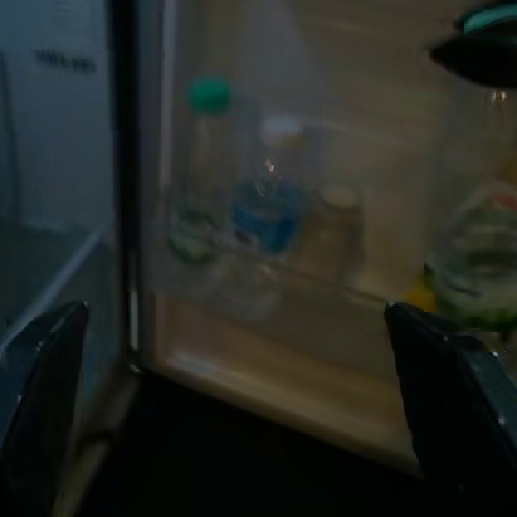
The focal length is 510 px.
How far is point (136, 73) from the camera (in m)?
0.470
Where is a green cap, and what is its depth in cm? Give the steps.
Location: (209, 94)
Edges: (189, 95), (229, 95)
Span in the image = 229 - 189 = 40 px
True span ≈ 3.1 cm
Distance from the camera = focal length * true span / span in the image = 510 * 3.1 / 40 = 39.5 cm
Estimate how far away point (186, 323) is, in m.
0.689
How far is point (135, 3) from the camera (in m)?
0.435
